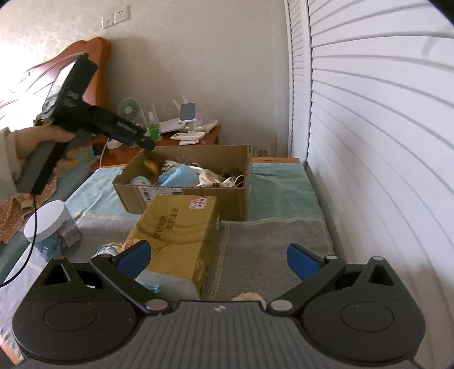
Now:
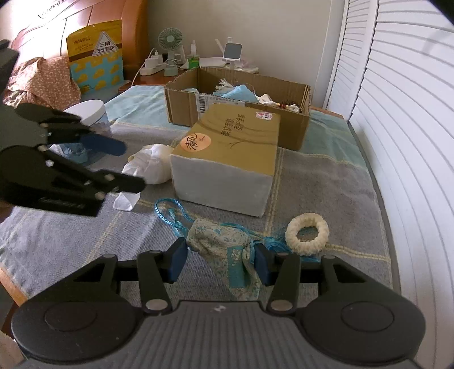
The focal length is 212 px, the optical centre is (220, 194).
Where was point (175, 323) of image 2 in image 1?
on the gripper
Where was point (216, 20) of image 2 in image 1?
[169, 80]
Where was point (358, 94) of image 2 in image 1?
[309, 131]
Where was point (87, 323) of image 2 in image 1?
on the gripper
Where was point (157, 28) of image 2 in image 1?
[117, 97]
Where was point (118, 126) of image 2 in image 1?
[85, 219]
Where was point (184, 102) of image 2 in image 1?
[132, 194]
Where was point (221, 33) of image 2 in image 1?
[176, 92]
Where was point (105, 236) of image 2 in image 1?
hidden
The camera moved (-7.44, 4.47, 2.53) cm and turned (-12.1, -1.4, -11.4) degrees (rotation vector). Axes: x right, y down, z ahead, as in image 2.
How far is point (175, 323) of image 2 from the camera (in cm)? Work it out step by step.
Match in image 1: it moves with the camera, so can't triangulate
Depth by eye ~ 4.6 cm
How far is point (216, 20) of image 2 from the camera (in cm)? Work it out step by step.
Match in image 1: (169, 80)
Lens distortion: too large to triangulate
Depth by eye ~ 72.7 cm
